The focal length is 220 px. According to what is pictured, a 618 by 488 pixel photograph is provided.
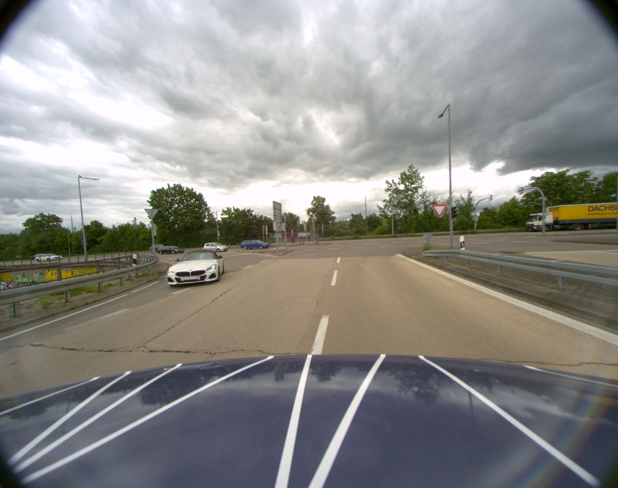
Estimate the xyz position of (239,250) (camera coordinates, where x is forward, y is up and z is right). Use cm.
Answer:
(3360, -59, -1095)

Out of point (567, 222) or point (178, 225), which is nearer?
point (567, 222)

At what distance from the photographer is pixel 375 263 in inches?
494

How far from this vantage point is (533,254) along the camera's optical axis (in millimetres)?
12855

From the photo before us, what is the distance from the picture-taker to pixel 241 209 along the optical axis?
57368mm

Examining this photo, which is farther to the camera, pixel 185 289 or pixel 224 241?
pixel 224 241

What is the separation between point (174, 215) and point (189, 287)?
4948cm

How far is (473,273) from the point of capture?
7871mm

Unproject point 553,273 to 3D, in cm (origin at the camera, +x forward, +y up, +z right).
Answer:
(480, -60, 537)

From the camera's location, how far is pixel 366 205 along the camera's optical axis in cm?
5126

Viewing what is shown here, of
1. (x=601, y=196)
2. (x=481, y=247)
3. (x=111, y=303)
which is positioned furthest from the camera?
(x=601, y=196)

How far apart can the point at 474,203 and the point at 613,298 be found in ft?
156

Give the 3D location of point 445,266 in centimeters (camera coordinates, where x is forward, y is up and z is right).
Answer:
(941, -87, 587)

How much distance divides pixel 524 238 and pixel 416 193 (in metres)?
23.8

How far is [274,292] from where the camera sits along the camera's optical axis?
730 centimetres

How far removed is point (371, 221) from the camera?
6336cm

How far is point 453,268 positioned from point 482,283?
8.79 ft

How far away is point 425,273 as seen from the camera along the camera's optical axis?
353 inches

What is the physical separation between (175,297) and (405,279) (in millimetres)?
8227

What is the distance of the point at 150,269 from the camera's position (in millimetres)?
12319

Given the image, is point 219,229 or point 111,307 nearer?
point 111,307

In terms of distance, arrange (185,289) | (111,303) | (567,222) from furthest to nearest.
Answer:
(567,222) > (185,289) > (111,303)

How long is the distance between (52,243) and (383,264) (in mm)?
89883
